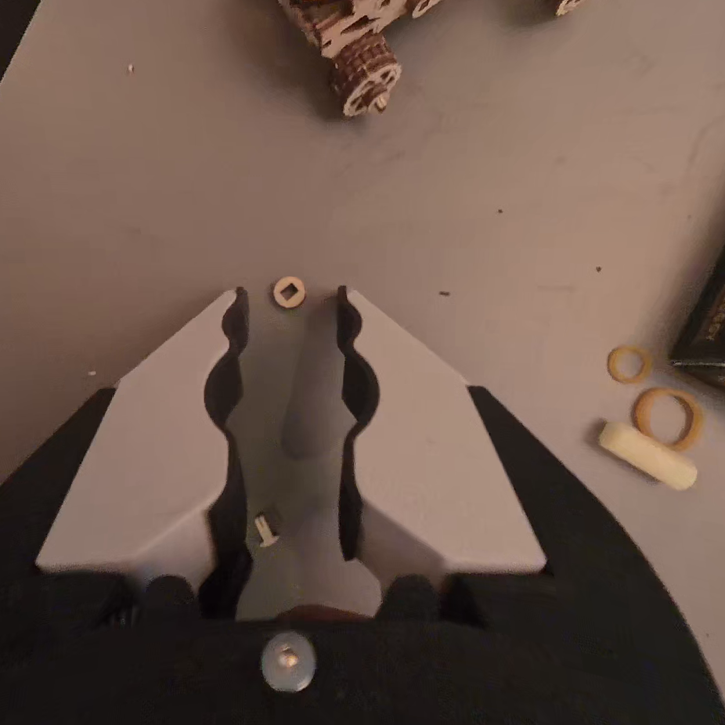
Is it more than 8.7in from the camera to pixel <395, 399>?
No
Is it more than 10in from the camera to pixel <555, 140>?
No
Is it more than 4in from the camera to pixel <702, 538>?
Yes
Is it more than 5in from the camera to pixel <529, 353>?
Yes
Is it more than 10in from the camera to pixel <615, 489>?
No
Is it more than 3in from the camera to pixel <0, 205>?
Yes
